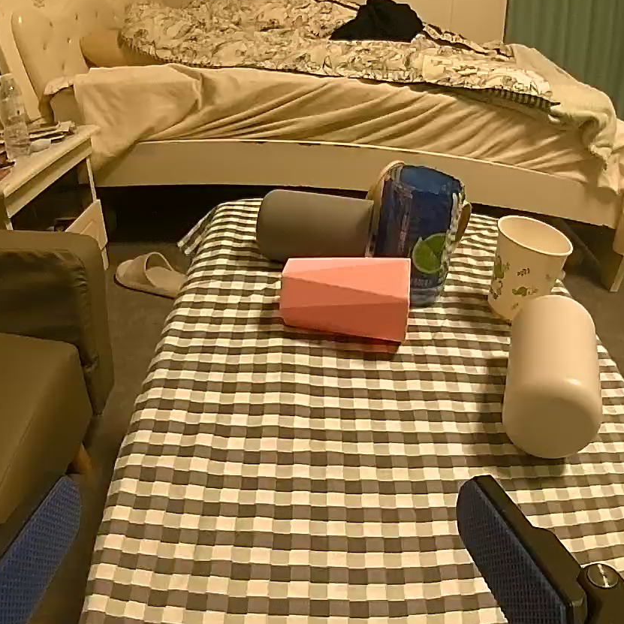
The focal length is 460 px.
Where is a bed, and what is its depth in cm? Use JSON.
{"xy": [359, 110], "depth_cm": 114.7}
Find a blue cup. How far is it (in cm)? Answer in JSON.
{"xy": [420, 233], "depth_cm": 35.1}
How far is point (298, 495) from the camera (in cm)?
25.7
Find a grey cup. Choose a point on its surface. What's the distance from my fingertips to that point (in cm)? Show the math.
Where the fingertips would meet: at (265, 467), depth ≈ 13.1 cm
Grey cup: at (314, 224), depth ≈ 39.7 cm
Forward = object depth − fingertip depth = 39.7 − 13.1 = 26.6 cm
Right of the fingertips ≈ 4.3 cm
Down from the fingertips ≈ -14.3 cm
Distance = √(forward² + right² + down²) = √(26.6² + 4.3² + (-14.3)²) = 30.5 cm
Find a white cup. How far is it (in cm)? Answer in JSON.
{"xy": [552, 374], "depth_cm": 24.2}
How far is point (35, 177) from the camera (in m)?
0.92
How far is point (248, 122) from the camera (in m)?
1.20
